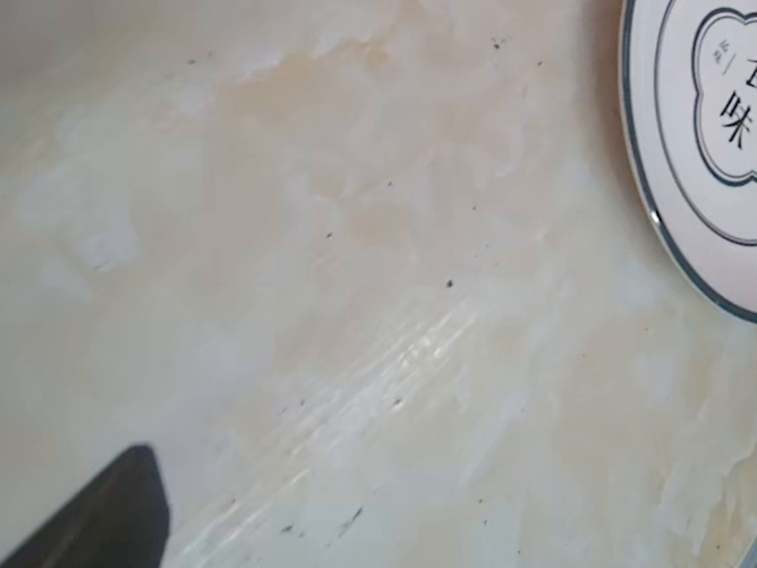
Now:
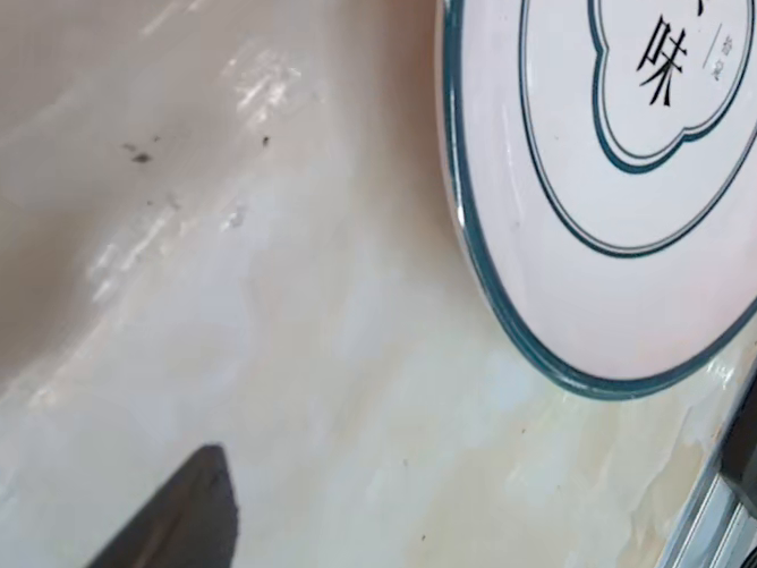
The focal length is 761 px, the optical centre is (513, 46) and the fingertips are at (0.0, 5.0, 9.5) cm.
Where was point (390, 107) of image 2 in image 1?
[594, 75]
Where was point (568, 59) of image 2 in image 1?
[680, 90]
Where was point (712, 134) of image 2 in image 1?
out of view
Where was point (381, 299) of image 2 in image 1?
[577, 176]
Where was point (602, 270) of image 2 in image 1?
[705, 234]
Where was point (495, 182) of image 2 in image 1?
[645, 138]
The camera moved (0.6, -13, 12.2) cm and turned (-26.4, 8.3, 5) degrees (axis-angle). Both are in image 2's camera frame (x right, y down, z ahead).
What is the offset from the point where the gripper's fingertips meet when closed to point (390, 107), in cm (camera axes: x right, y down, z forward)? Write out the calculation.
Match in image 1: (594, 75)
Lens distortion: small
Without the rotation = (594, 75) rotated by (26.4, -8.3, -5) degrees = (470, -299)
Disparity in y = -299 − 107 = -406 px
Pixels from centre = -299 − 46 = -345 px
Depth = (focal length × move down − pixels from centre × move ahead) / disparity = (761 × (-13) − (-345) × 12.2) / (-406) = (-9893 − (-4209)) / (-406) = -5684 / (-406) = 14.0 cm
Right of the camera = (x − centre x) × depth / focal length = (390 − 513) × 14.0 / 761 = -2.3 cm
Down from the camera = (y − centre y) × depth / focal length = (107 − 46) × 14.0 / 761 = 1.1 cm
Offset = (right, down, depth) − fingertips = (-2.3, 1.1, 14.0) − (0.0, 5.0, 9.5) = (-2.3, -3.9, 4.5) cm
Is that point where the fingertips would close? no
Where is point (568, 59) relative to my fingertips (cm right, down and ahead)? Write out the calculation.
Match in image 1: (680, 90)
Lens distortion: small
Without the rotation = (680, 90) rotated by (26.4, -8.3, -5) degrees = (562, -287)
Disparity in y = -287 − 59 = -346 px
Pixels from centre = -287 − 46 = -333 px
Depth = (focal length × move down − pixels from centre × move ahead) / disparity = (761 × (-13) − (-333) × 12.2) / (-346) = (-9893 − (-4062.6)) / (-346) = -5830.4 / (-346) = 16.9 cm
Right of the camera = (x − centre x) × depth / focal length = (568 − 513) × 16.9 / 761 = 1.2 cm
Down from the camera = (y − centre y) × depth / focal length = (59 − 46) × 16.9 / 761 = 0.3 cm
Offset = (right, down, depth) − fingertips = (1.2, 0.3, 16.9) − (0.0, 5.0, 9.5) = (1.2, -4.7, 7.4) cm
Is that point where the fingertips would close? no
